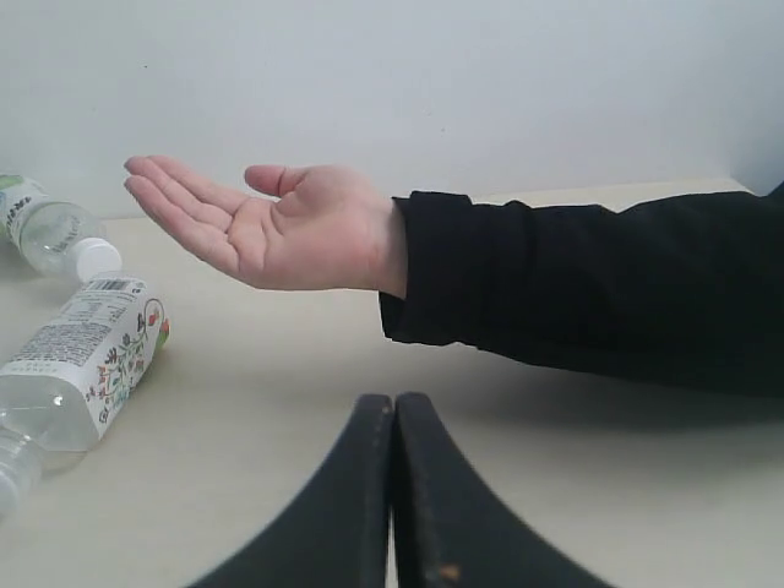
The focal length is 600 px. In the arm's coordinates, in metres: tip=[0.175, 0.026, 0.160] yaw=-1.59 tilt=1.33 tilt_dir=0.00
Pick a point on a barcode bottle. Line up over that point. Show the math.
Barcode bottle: pixel (87, 357)
Spot straight below the gripper: below the image
Gap right in the image ≈ -0.191 m
Gap up in the image ≈ 0.196 m
Image right, in the arm's axes = (cos(yaw), sin(yaw)) = (cos(-1.59), sin(-1.59)) = (-0.019, -1.000)
Image up, in the arm's axes = (-sin(yaw), cos(yaw)) = (1.000, -0.019)
Move = gap right × image right + gap up × image up = -0.191 × (-0.019, -1.000) + 0.196 × (1.000, -0.019) = (0.200, 0.187) m
New position = tip + move = (0.175, 0.026) + (0.200, 0.187) = (0.375, 0.213) m
Length of the move = √(0.200² + 0.187²) = 0.274 m
Lined up before the move (within 0.02 m)? 0.274 ≥ 0.02, so no
